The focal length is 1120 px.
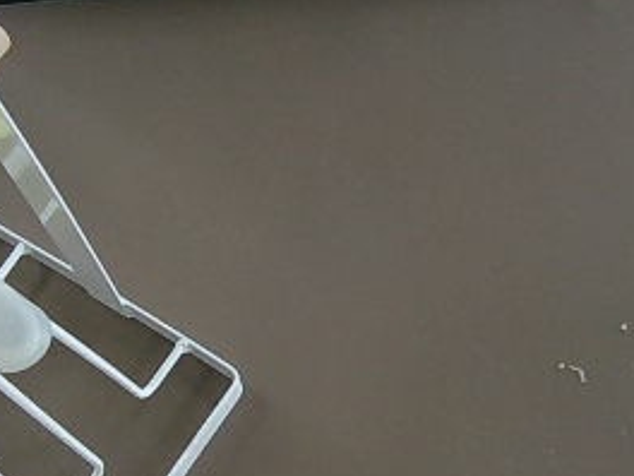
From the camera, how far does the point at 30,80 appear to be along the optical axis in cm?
48.6

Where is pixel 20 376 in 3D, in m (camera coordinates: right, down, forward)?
(-0.115, 0.053, 0.429)

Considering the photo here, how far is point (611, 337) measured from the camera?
42.8 centimetres

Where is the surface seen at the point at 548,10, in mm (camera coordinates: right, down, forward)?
(99, -96, 490)

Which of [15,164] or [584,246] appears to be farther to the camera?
[584,246]

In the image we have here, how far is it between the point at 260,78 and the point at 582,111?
0.443 feet

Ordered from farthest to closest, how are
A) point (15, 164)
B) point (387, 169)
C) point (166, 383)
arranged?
point (387, 169)
point (166, 383)
point (15, 164)

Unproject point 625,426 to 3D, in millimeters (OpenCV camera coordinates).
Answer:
(116, 70, 414)

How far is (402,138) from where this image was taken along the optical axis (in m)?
0.468

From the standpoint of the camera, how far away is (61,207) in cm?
35.3

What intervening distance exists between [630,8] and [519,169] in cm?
9.1

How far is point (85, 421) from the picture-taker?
0.421 m

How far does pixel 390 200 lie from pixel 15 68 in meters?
0.172

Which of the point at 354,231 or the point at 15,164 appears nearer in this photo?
the point at 15,164

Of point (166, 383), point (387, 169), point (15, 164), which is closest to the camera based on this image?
point (15, 164)

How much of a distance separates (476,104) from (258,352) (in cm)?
14.0

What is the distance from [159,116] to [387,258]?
11.5 cm

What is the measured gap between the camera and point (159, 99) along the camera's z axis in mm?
480

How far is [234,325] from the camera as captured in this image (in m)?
0.436

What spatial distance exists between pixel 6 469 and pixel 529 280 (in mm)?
214

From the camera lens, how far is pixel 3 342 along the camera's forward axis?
0.268m

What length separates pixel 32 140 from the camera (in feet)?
1.554
